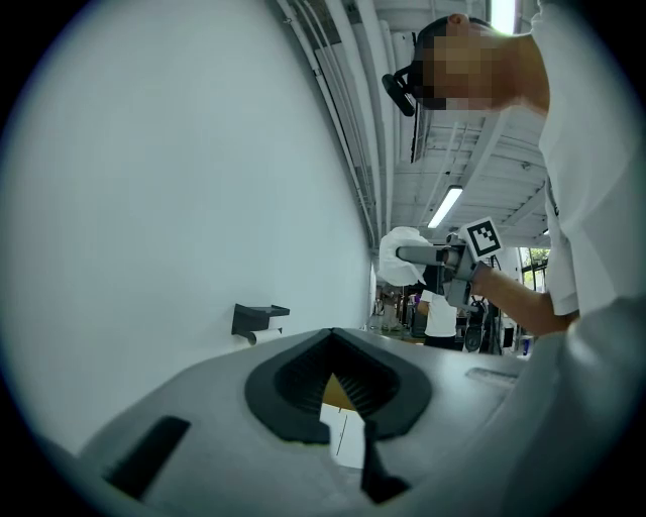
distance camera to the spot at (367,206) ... 98.4 in.
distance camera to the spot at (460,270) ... 8.0 in.
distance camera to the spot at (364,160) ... 60.9 in.
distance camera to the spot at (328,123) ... 44.1 in.
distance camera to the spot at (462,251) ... 8.1 in.
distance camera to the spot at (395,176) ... 80.8 in.
